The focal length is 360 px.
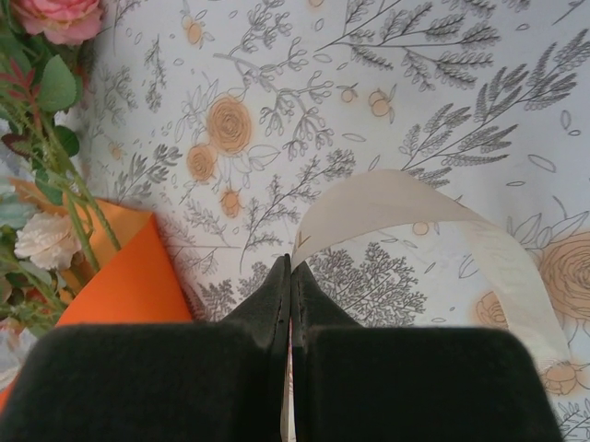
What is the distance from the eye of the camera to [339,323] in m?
0.08

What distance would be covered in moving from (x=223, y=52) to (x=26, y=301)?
15.80 inches

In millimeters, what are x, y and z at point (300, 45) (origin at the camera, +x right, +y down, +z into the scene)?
(2, -100, 208)

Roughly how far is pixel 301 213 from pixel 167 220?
0.14 meters

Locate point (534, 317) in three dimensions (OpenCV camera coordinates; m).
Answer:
(0.118, 0.049, 0.179)

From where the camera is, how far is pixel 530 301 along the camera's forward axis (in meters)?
0.18

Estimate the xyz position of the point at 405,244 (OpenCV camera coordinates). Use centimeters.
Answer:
(6.2, 1.4, 20.6)

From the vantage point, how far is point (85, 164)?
13.93 inches

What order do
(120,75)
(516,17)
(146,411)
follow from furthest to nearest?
(120,75) > (516,17) > (146,411)

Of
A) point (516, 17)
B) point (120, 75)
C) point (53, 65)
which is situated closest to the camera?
point (516, 17)

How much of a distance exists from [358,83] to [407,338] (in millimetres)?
185

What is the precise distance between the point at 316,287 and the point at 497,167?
0.12 m

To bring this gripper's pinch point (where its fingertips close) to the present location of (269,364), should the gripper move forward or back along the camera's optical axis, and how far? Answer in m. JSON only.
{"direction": "back", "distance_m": 0.102}

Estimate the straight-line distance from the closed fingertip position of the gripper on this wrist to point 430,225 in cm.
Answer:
9.0

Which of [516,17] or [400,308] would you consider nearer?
[516,17]

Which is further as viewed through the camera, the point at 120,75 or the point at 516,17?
the point at 120,75

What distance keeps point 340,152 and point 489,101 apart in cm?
8.0

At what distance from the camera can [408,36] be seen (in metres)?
0.18

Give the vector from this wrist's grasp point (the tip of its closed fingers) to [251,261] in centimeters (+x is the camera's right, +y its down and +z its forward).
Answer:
(-3.2, 1.2, 12.3)

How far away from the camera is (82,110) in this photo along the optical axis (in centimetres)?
33.3

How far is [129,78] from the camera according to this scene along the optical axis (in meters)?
0.29

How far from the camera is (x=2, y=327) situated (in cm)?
45.5

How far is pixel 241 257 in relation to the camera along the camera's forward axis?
0.907ft

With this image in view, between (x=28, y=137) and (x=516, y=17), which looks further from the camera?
(x=28, y=137)

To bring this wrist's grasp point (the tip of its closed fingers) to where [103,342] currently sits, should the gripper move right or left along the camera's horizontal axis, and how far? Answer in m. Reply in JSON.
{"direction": "left", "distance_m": 0.016}

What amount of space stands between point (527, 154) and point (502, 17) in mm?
61

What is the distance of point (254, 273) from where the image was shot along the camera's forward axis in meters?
0.27
